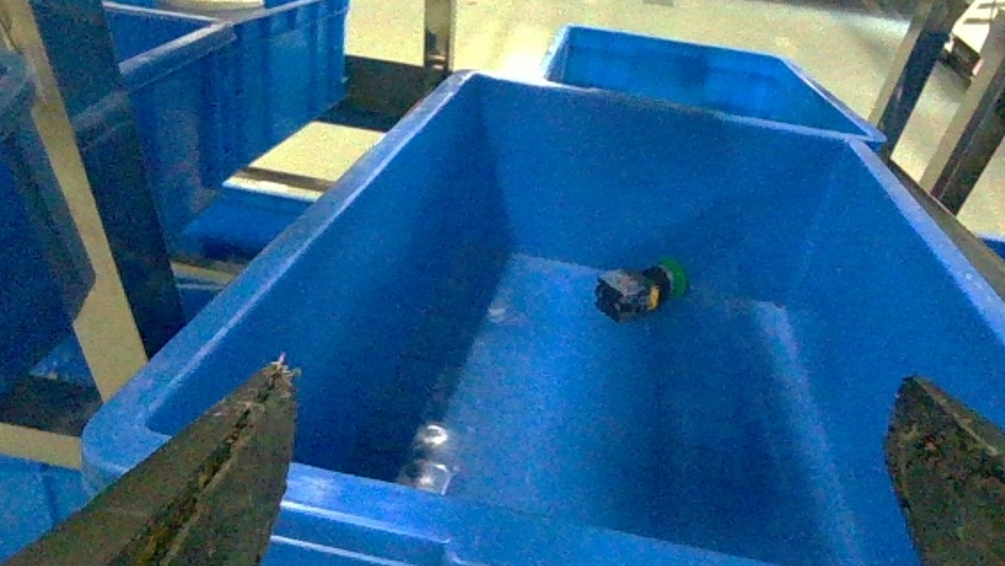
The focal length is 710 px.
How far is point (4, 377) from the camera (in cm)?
43.5
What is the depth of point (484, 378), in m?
0.521
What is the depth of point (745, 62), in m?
1.021
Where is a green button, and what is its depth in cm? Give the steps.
Pixel: (640, 290)
Edges: (638, 271), (645, 313)
Size in the image = sqrt((645 - 638)^2 + (313 - 271)^2) = 43 px
Actual size ≈ 3.7 cm
Depth = focal length * actual size / size in the image = 710 * 3.7 / 43 = 61.1 cm
